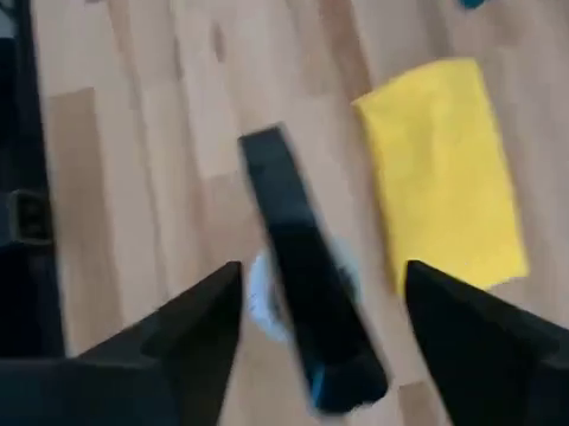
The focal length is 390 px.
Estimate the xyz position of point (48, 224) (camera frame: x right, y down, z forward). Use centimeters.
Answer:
(-21.0, 1.0, 34.5)

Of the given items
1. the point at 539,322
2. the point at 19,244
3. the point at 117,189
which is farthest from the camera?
the point at 117,189

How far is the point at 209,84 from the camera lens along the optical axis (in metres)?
0.378

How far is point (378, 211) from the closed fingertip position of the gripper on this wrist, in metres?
0.256

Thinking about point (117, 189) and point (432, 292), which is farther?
point (117, 189)

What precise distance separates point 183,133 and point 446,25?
28.4cm

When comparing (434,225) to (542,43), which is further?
(542,43)

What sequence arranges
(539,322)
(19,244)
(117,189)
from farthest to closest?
(117,189), (19,244), (539,322)

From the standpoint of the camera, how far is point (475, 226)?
1.055 ft

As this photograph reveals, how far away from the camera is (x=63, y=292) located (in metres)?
0.346

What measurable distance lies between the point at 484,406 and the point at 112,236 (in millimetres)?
344

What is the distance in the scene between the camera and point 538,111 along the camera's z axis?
0.367m

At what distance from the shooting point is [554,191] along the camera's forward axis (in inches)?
13.93

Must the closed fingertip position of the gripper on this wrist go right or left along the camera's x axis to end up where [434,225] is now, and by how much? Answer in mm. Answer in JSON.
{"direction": "right", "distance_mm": 114}

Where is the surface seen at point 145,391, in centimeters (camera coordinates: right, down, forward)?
(-1.7, 2.2, 4.8)

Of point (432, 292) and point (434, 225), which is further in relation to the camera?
point (434, 225)

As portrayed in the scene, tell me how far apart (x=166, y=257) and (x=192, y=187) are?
0.068m

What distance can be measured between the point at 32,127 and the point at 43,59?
0.071 m

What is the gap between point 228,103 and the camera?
37.4 centimetres

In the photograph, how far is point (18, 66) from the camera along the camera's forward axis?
0.385 metres

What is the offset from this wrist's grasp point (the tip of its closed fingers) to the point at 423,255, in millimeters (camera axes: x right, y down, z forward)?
(104, 16, 212)

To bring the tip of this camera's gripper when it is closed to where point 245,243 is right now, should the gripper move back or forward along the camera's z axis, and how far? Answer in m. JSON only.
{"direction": "forward", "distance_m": 0.242}

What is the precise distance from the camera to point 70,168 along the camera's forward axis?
0.365 m

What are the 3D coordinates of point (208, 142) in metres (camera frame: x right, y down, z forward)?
(-0.072, -0.067, 0.368)

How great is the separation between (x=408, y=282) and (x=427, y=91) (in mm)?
277

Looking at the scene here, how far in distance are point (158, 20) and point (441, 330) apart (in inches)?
16.18

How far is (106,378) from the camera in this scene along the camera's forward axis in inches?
1.56
